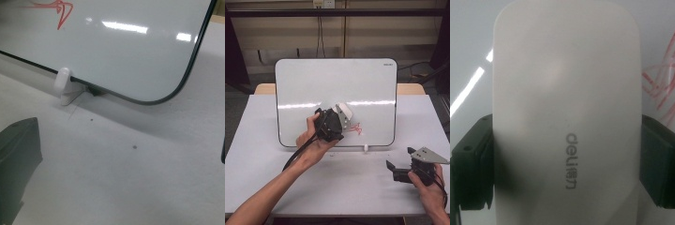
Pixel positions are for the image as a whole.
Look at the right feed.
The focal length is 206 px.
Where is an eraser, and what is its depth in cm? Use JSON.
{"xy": [566, 108], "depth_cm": 8.1}
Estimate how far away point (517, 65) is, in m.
0.081
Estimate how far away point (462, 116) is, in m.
0.147
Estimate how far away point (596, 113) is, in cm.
8.1
